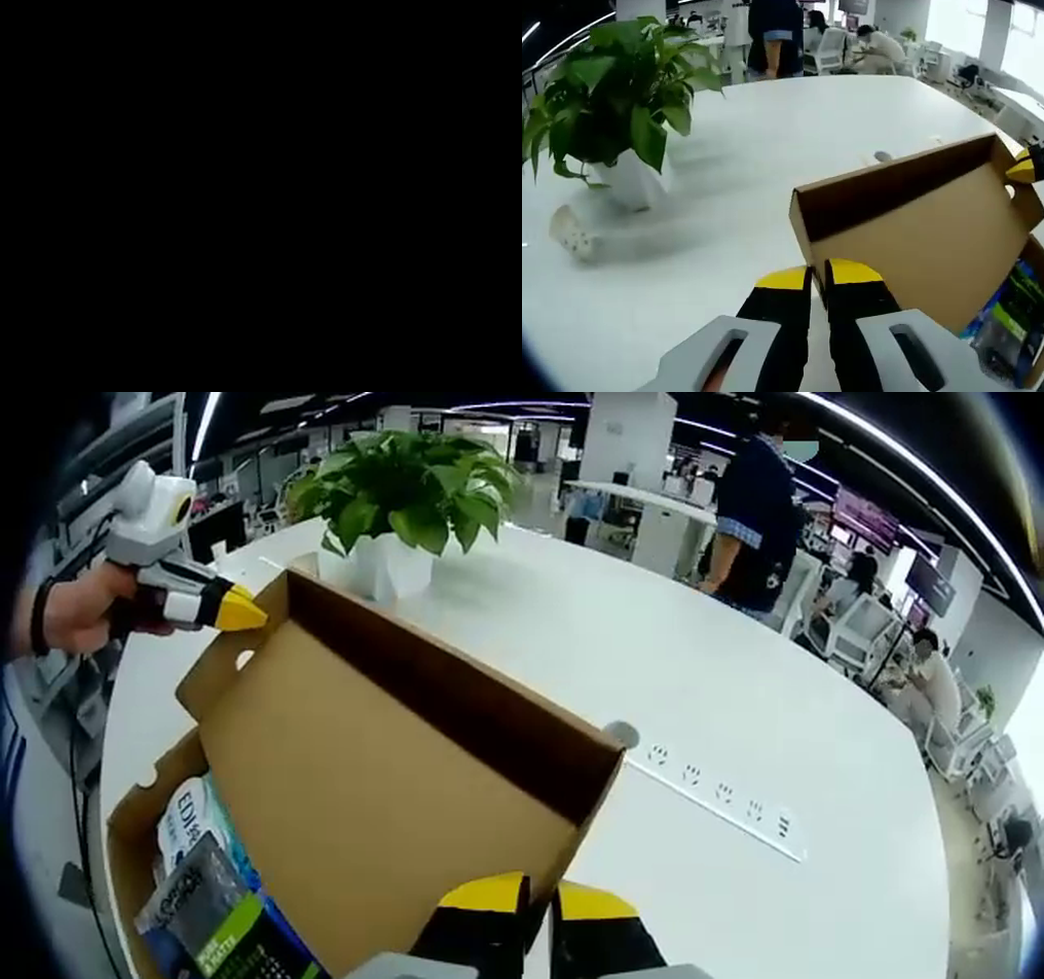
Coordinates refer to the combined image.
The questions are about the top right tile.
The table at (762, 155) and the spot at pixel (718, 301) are 29 centimeters apart.
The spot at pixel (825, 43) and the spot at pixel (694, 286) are 275 centimeters apart.
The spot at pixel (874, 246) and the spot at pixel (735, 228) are 22 centimeters apart.
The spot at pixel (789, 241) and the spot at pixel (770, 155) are 20 centimeters apart.
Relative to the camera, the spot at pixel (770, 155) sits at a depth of 43 centimeters.
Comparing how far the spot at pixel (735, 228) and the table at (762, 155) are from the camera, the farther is the table at (762, 155).
